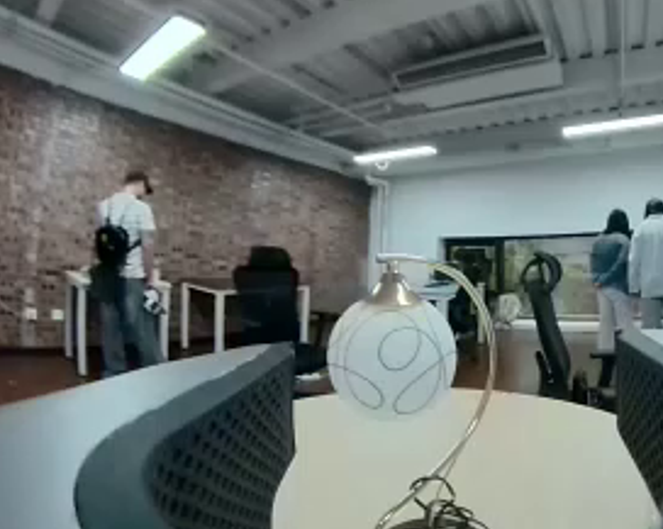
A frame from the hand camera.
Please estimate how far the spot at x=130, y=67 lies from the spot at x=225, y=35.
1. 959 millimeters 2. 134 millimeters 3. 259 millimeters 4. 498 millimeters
1.

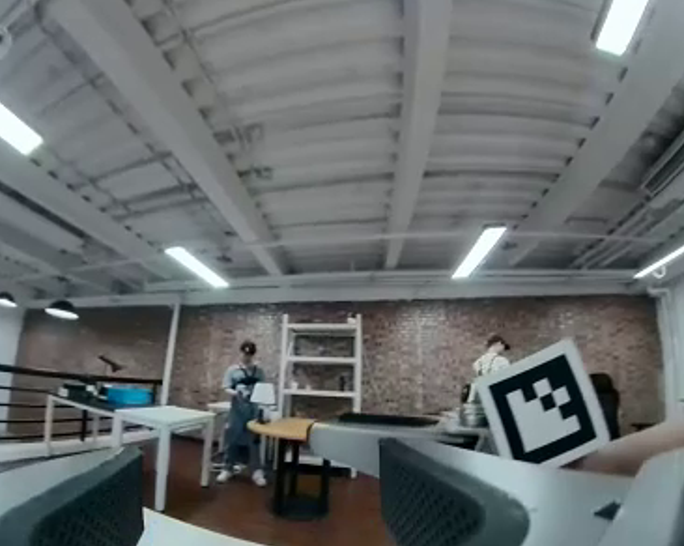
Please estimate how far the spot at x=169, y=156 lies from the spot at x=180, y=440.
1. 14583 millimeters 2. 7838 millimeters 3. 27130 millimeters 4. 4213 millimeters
4.

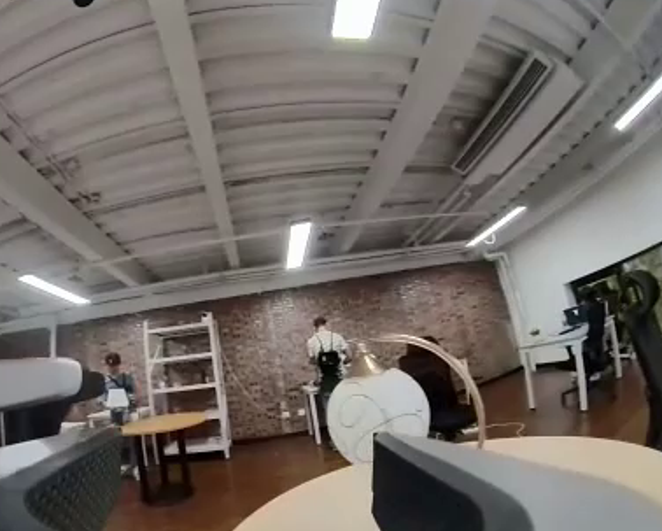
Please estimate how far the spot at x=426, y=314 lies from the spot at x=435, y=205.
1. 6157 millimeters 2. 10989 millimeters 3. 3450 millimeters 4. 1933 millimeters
4.

